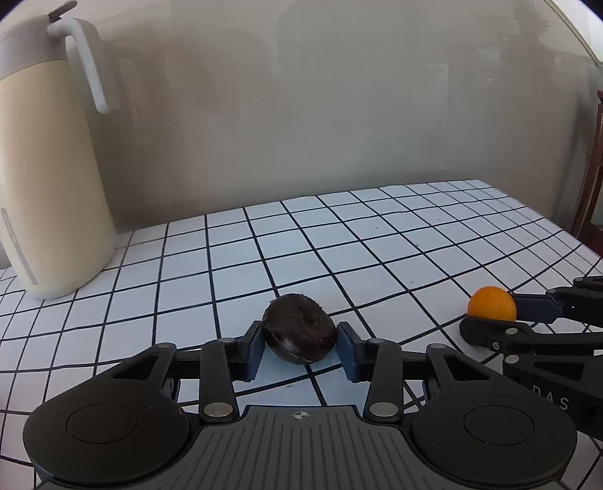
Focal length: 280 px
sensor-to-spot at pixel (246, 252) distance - 25.3 cm
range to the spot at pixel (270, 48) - 25.4 cm
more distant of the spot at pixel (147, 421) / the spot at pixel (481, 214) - the spot at pixel (481, 214)
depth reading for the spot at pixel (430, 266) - 23.3 cm
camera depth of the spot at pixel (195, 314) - 19.0 cm
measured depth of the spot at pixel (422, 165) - 40.3 cm
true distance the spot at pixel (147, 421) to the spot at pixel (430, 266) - 23.9 cm
